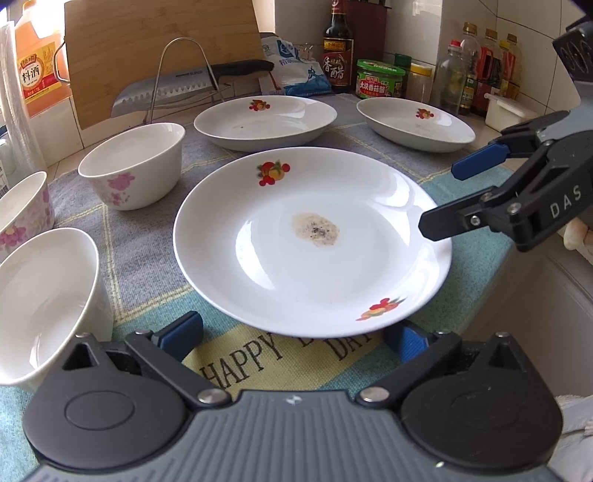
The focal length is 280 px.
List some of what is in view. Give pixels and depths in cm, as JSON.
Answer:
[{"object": "white plate", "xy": [311, 241], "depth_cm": 18.9}]

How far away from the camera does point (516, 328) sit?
1.542 feet

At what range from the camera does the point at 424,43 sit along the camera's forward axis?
43.3cm

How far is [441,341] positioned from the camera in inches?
3.28

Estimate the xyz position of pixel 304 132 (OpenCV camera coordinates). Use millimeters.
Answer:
(11, -121, 268)

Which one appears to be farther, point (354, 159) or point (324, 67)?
point (324, 67)

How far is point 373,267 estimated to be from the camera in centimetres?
17.2

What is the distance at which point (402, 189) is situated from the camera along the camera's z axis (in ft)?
0.67

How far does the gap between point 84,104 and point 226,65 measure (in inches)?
9.60

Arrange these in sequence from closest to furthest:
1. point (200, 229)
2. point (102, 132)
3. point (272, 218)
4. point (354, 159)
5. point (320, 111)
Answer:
point (200, 229) < point (272, 218) < point (354, 159) < point (320, 111) < point (102, 132)

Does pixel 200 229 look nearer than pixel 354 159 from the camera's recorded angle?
Yes

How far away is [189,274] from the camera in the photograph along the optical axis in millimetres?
135

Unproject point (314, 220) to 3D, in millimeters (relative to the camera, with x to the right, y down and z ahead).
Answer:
(16, -21, 204)

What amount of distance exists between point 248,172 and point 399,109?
0.32m

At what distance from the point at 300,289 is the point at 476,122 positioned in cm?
61.3

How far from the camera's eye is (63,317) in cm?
13.4

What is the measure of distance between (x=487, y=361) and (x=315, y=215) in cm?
16.1

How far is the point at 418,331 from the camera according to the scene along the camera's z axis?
0.350ft
